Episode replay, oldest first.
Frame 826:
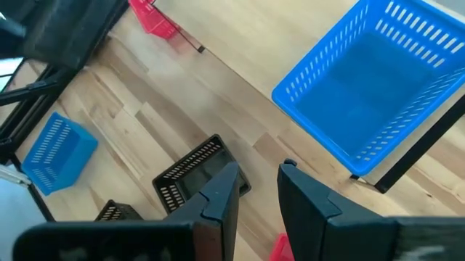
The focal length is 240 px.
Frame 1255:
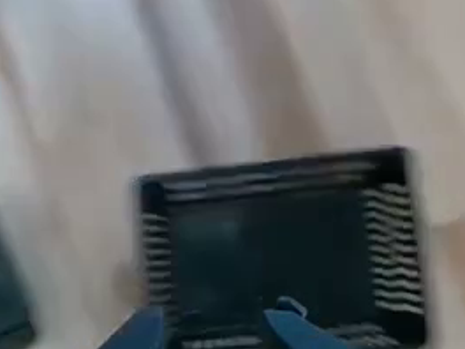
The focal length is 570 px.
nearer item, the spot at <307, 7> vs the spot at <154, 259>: the spot at <154, 259>
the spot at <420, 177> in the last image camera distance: 38.5 centimetres
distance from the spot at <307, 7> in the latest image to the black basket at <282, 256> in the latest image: 16.4 centimetres
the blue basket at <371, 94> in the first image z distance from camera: 26.1 centimetres
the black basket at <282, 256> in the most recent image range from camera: 36.9 centimetres
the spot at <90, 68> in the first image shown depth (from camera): 59.0 centimetres
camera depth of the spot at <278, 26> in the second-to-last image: 30.7 centimetres
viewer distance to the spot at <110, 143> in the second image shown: 37.3 centimetres
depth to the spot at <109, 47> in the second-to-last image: 58.2 centimetres
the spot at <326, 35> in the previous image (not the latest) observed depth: 22.9 centimetres
